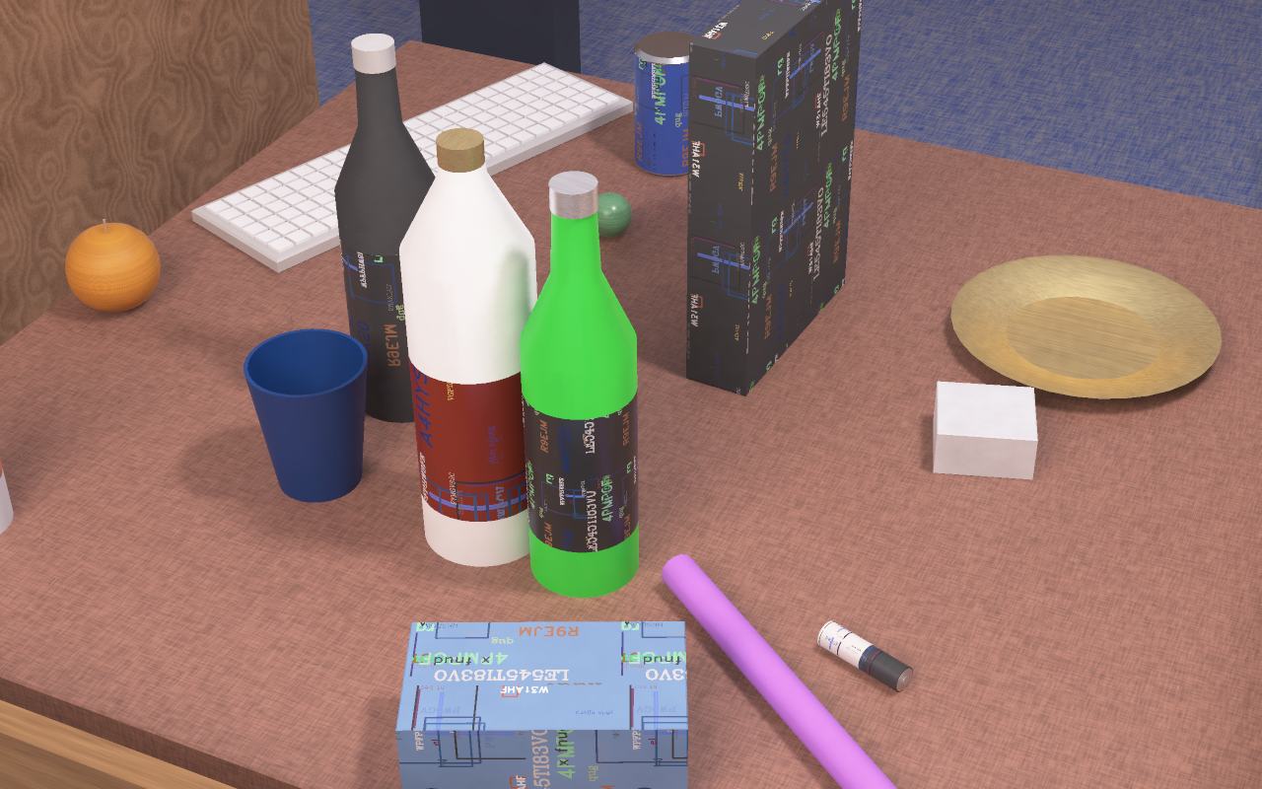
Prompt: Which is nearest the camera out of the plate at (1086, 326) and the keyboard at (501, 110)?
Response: the plate

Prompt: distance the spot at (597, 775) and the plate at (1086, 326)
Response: 0.65 meters

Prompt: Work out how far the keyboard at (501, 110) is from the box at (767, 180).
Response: 0.53 meters

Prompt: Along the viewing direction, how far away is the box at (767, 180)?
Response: 1.42 meters

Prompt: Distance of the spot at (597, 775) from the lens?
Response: 1.14 meters

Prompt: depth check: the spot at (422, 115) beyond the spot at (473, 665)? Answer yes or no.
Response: yes

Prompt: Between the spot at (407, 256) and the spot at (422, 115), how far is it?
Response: 0.68 meters

